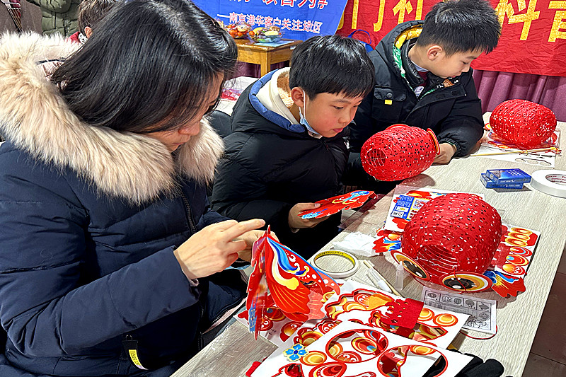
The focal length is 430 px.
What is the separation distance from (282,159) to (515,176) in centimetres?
73

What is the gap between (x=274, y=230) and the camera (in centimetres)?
131

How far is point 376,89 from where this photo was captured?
176 cm

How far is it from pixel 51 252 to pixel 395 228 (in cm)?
80

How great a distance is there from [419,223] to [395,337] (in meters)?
0.27

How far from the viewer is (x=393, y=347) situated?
28.2 inches

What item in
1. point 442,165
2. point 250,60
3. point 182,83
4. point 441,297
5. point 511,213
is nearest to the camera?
point 182,83

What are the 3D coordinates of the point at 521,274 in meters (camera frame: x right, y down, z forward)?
(0.53, 0.19, 0.94)

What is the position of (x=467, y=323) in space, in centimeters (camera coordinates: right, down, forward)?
(35, 26, 81)

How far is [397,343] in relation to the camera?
2.38 ft

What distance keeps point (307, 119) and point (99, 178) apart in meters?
0.74

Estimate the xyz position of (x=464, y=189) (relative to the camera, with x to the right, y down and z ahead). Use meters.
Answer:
(0.57, 0.00, 1.35)

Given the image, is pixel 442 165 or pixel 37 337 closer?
pixel 37 337

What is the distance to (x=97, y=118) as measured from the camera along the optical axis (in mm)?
734

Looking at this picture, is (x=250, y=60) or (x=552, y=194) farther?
(x=250, y=60)

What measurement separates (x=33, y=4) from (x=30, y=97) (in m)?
4.61

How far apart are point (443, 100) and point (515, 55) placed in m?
1.53

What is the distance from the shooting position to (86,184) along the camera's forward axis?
750mm

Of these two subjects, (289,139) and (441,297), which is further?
(289,139)

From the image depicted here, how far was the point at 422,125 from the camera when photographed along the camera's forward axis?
1.81 metres

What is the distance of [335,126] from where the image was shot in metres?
1.33

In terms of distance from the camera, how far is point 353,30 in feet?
11.1

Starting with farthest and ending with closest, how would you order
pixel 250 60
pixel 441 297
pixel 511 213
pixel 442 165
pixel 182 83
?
pixel 250 60
pixel 442 165
pixel 511 213
pixel 441 297
pixel 182 83
